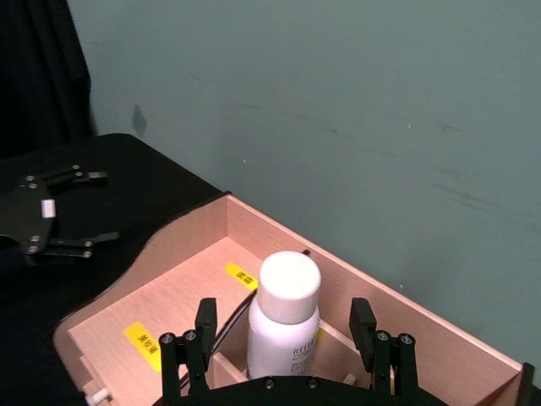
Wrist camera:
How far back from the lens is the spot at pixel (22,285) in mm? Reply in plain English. Roughly 399 mm from the viewpoint.
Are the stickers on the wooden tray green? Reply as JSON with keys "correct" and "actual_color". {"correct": false, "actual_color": "yellow"}
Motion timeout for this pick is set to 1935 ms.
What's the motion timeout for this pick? The motion timeout is 1935 ms.
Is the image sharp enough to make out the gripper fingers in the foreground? Yes, the foreground fingers are clear enough to make out.
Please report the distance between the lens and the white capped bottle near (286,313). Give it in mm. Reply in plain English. It's about 181 mm away.
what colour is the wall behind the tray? Muted grey-green
